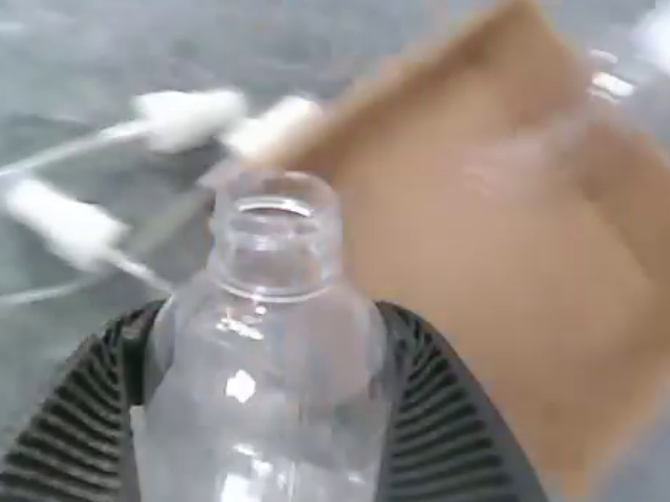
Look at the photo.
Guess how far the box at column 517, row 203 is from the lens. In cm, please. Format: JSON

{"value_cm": 32.3}

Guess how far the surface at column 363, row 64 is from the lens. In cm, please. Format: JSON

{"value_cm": 32.6}

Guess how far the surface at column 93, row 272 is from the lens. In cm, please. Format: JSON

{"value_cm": 26.1}

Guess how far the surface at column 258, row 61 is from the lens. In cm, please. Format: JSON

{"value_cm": 31.0}

